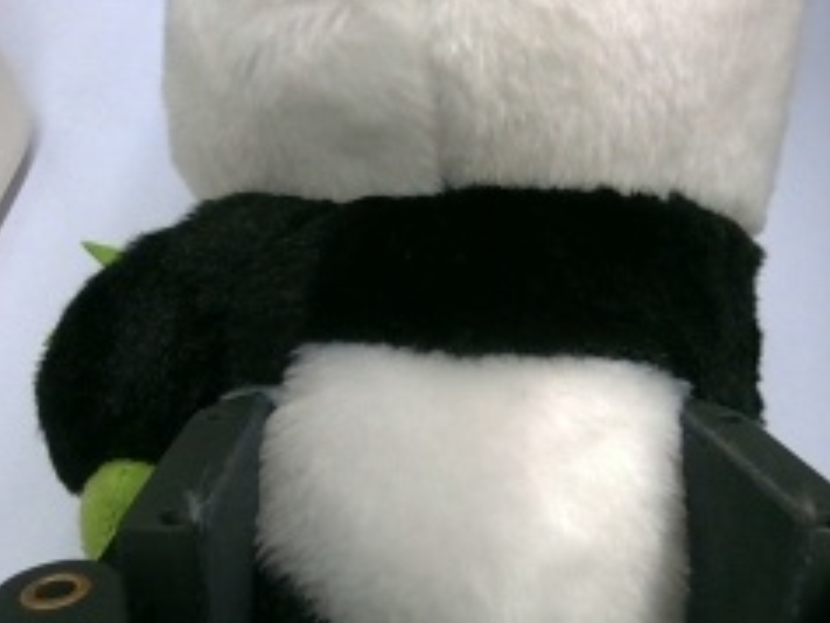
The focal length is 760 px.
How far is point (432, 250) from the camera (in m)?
0.12
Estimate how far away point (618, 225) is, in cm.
11.8
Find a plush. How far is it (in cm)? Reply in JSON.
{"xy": [460, 260], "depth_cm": 11.5}
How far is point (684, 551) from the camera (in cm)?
8.5
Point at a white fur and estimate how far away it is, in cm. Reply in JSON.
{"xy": [355, 89], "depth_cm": 11.4}
